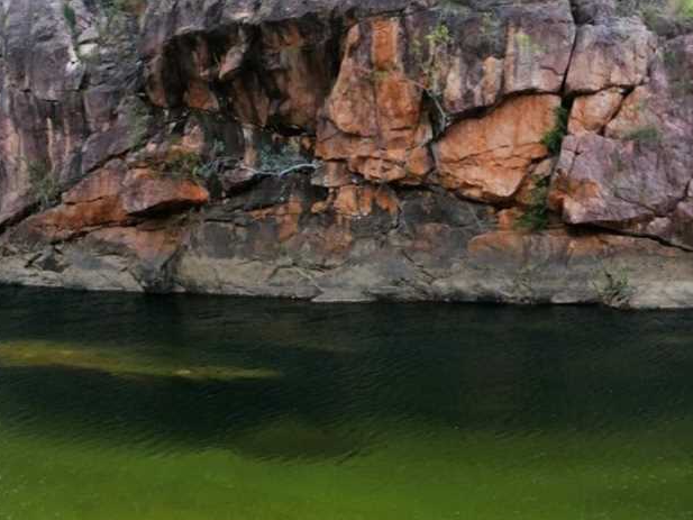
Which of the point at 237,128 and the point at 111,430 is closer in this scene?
the point at 111,430

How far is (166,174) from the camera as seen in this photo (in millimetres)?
32993

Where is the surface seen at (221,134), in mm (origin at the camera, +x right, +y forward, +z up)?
(-4740, 33131, 4780)

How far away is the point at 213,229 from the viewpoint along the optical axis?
32.8 metres

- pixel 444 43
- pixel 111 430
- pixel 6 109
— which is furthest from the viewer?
pixel 6 109

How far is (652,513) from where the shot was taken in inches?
495

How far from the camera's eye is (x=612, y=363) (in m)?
21.2

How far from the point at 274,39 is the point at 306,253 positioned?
763 cm

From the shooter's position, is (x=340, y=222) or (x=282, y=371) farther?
(x=340, y=222)

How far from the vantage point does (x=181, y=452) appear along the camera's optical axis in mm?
15337

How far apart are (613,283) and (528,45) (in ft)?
26.9

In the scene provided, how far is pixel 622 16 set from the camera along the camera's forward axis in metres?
29.1

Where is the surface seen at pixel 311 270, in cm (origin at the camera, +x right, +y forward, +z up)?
(-126, 3153, -37)

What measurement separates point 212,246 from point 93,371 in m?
12.3

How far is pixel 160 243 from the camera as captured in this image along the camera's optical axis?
33.3m

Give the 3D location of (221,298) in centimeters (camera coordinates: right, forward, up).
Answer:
(-451, 3149, -138)

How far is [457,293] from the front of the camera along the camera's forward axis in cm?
2983

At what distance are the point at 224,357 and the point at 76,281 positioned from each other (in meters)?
13.5

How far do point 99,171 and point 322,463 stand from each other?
2201cm

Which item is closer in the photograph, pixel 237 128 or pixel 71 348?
pixel 71 348

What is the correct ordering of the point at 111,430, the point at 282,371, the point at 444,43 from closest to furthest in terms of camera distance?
the point at 111,430 < the point at 282,371 < the point at 444,43

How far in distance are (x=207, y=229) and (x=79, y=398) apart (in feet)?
48.7

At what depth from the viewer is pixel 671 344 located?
22892mm
